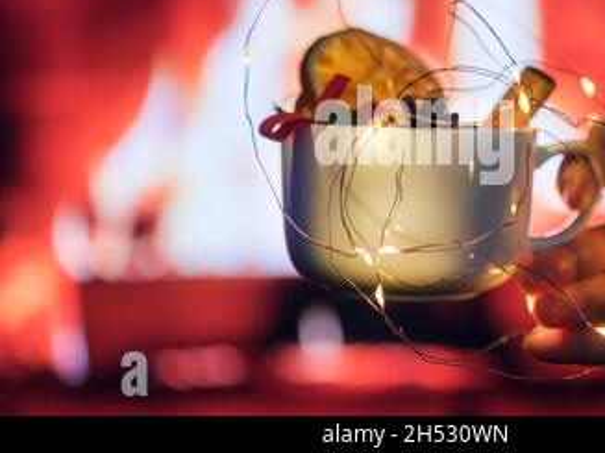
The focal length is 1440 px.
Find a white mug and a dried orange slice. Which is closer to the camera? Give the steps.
White mug: at (415, 213), depth: about 54.6 cm
Dried orange slice: at (363, 69), depth: about 60.1 cm
Depths: 54.6 < 60.1
Closer: white mug
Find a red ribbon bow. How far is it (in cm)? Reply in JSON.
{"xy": [298, 119], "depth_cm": 55.3}
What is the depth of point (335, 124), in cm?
54.6
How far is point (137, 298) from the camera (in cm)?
87.8
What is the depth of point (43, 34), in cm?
87.4
